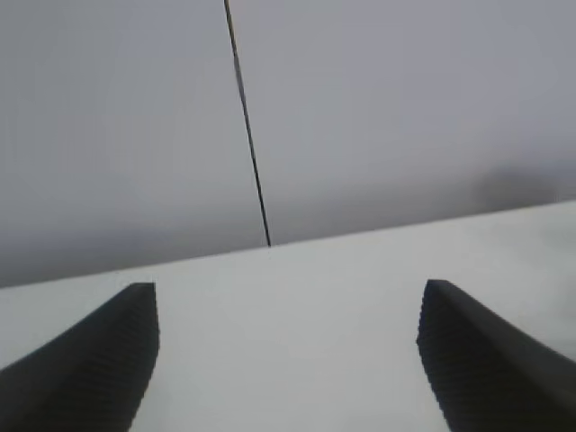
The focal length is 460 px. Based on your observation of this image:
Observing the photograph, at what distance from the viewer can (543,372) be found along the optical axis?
0.08 m

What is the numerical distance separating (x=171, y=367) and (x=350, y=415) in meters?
0.14

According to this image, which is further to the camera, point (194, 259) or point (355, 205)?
point (355, 205)

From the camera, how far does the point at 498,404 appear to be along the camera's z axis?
0.273 feet

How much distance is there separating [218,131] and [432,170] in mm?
279

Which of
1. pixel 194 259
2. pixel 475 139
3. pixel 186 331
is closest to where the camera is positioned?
pixel 186 331

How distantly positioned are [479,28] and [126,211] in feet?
1.50

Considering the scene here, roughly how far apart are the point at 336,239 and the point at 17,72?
0.36 m

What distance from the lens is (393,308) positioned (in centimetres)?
38.9

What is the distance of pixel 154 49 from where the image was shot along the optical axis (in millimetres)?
474

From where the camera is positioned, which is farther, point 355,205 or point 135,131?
point 355,205

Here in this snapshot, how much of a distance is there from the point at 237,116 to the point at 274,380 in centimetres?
29.7

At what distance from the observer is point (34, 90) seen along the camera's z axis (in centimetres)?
47.7

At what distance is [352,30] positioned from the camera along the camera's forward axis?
494 mm

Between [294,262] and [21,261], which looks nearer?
[294,262]

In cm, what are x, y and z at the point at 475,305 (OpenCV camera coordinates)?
(4.0, 2.2, 10.4)

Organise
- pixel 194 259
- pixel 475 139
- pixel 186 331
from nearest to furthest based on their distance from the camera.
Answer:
pixel 186 331 < pixel 194 259 < pixel 475 139

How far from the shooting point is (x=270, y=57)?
0.49m

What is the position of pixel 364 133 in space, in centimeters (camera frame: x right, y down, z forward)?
(8.6, -8.5, 56.1)

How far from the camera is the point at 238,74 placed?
0.50 meters

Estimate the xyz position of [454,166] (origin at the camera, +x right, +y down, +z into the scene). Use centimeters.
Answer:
(21.0, -4.9, 60.7)

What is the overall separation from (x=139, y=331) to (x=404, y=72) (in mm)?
484

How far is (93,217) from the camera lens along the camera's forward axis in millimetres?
562
